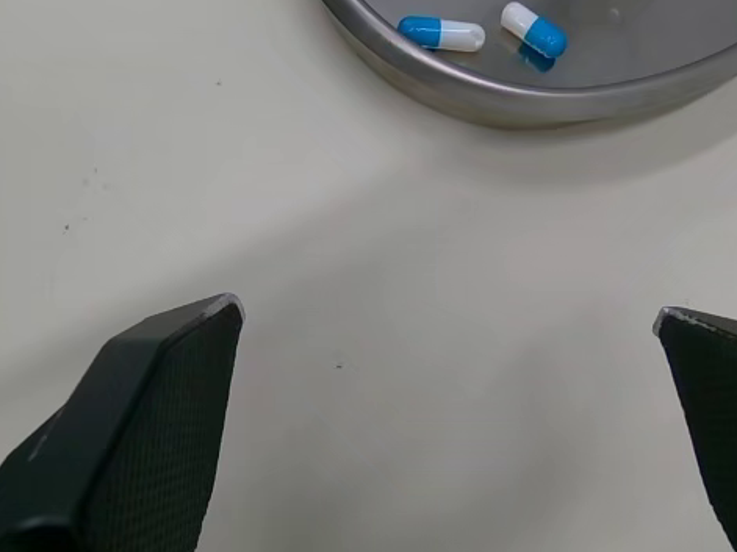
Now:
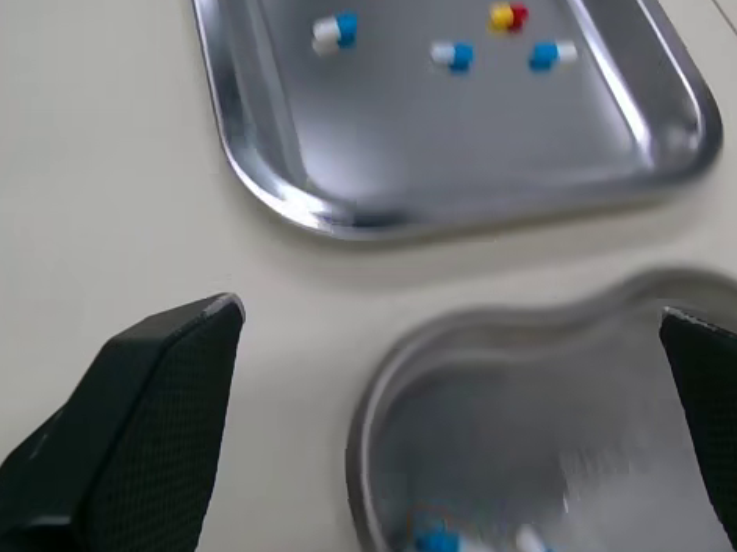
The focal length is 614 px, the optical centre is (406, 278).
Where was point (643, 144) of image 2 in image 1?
out of view
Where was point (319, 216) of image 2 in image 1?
out of view
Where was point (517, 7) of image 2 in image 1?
out of view
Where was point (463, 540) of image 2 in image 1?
[449, 19]
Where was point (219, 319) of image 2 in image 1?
on the gripper
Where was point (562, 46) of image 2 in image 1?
out of view
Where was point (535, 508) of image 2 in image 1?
out of view
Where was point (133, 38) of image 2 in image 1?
out of view
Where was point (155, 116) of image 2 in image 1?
out of view
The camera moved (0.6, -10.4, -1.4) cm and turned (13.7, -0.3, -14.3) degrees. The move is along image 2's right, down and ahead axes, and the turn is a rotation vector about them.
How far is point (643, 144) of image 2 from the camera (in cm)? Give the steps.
Match in image 1: out of view, so can't triangulate
Depth by eye ≈ 27.1 cm
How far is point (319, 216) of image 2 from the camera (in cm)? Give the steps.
Match in image 1: out of view, so can't triangulate
Depth by eye ≈ 19.5 cm
